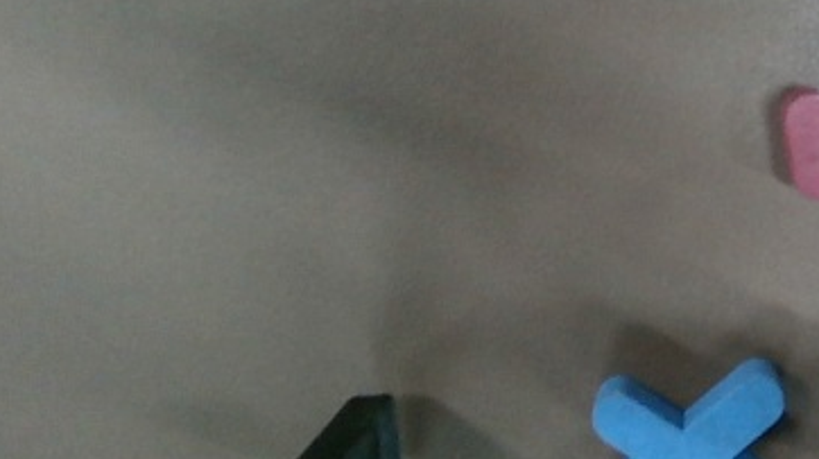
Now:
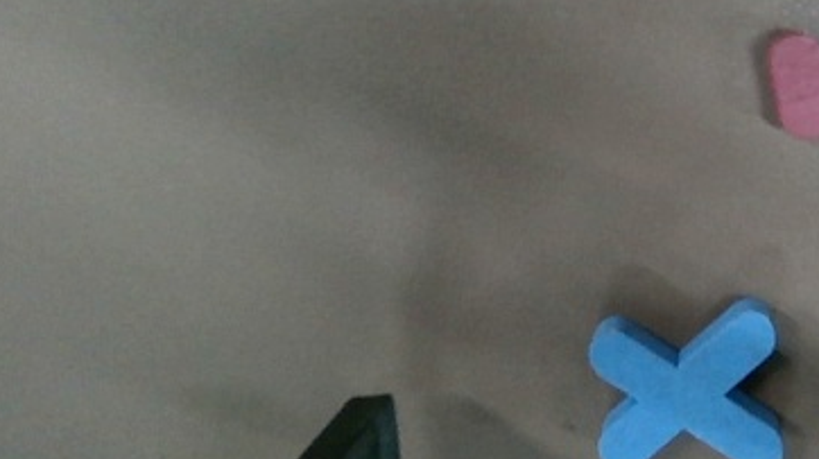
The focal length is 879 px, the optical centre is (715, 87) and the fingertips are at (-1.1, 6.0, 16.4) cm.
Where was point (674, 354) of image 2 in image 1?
[678, 416]
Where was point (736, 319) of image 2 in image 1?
[743, 383]
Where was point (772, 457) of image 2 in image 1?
out of view
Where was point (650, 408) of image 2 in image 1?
out of view
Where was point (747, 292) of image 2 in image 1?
[754, 352]
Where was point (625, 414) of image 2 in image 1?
out of view
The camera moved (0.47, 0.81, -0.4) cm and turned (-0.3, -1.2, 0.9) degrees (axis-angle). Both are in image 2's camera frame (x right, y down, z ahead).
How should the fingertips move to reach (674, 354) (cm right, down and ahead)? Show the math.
In image 1: (678, 416)
Lens distortion: small
Corrected for the turn = (678, 416) rotated by (0.3, 1.2, -0.9) degrees = (702, 411)
Parallax in y = 411 - 354 = 57 px
Pixels from centre = 411 - 87 = 324 px
Depth = (focal length × move down - pixels from centre × move ahead) / parallax = (879 × 0.81 - 324 × (-0.4)) / 57 = (711.99 - (-129.6)) / 57 = 841.59 / 57 = 14.8 cm
Right of the camera = (x - centre x) × depth / focal length = (674 - 715) × 14.8 / 879 = -0.7 cm
Down from the camera = (y - centre y) × depth / focal length = (354 - 87) × 14.8 / 879 = 4.5 cm
From the fingertips = (right, down, depth) - fingertips = (-0.7, 4.5, 14.8) - (-1.1, 6.0, 16.4) = (0.4, -1.5, -1.6) cm
Would the fingertips close on that exact spot? maybe
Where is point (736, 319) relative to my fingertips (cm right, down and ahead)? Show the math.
In image 1: (743, 383)
Lens distortion: small
Corrected for the turn = (743, 383) rotated by (0.3, 1.2, -0.9) degrees = (766, 378)
Parallax in y = 378 - 319 = 59 px
Pixels from centre = 378 - 87 = 291 px
Depth = (focal length × move down - pixels from centre × move ahead) / parallax = (879 × 0.81 - 291 × (-0.4)) / 59 = (711.99 - (-116.4)) / 59 = 828.39 / 59 = 14.0 cm
Right of the camera = (x - centre x) × depth / focal length = (736 - 715) × 14.0 / 879 = 0.3 cm
Down from the camera = (y - centre y) × depth / focal length = (319 - 87) × 14.0 / 879 = 3.7 cm
From the fingertips = (right, down, depth) - fingertips = (0.3, 3.7, 14.0) - (-1.1, 6.0, 16.4) = (1.4, -2.3, -2.4) cm
Would the fingertips close on that exact spot? no
